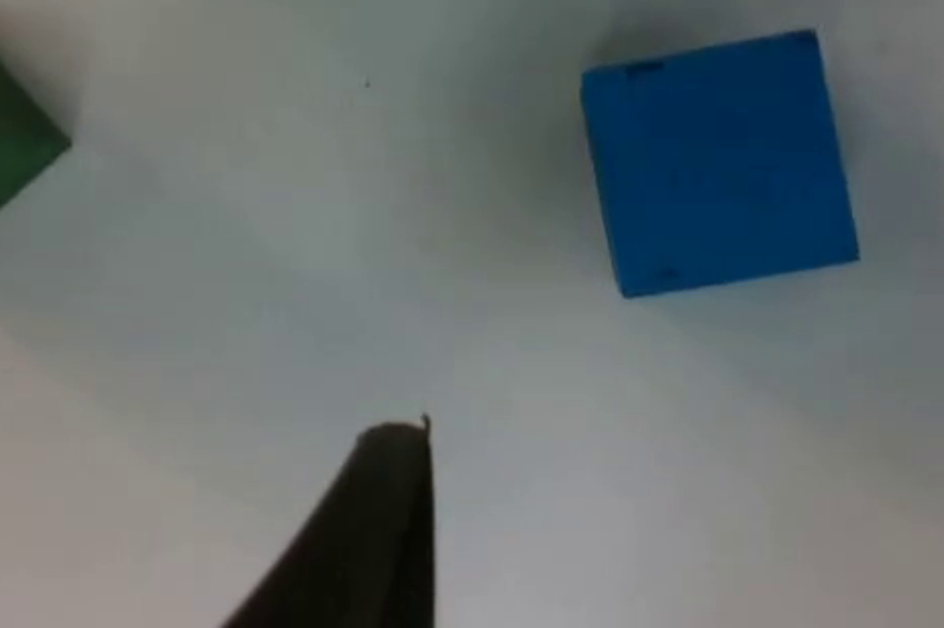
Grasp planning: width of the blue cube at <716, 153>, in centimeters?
4.9
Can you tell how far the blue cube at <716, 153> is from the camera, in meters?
0.259
